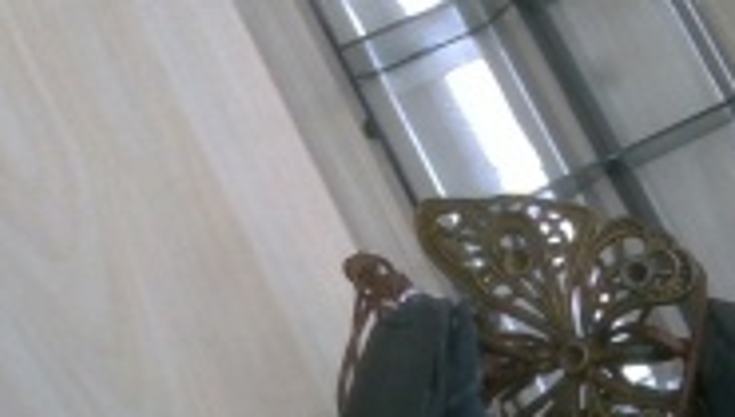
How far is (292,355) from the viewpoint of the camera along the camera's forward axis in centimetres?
24.6

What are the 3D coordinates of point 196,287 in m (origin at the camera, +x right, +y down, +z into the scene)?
(-0.047, 0.023, 0.252)

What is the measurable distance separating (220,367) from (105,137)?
0.245 feet

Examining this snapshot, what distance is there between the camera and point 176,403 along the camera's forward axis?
244 mm

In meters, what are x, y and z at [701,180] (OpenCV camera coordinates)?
(0.102, -0.009, 0.256)

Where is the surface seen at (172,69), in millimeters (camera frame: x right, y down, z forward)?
(-55, -40, 269)

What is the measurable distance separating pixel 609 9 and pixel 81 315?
181 mm

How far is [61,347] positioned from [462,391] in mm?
182

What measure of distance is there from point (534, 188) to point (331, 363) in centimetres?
7.9

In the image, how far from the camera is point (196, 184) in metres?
0.260

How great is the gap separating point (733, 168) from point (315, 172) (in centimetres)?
12.7

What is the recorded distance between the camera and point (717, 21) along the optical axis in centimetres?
26.9

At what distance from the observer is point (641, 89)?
0.866 ft

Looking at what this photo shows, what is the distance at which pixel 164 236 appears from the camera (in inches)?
10.09

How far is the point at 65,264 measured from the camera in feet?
0.836

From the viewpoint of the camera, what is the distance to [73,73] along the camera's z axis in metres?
0.270

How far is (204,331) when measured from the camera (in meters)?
0.249

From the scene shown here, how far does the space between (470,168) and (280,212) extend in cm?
5.7
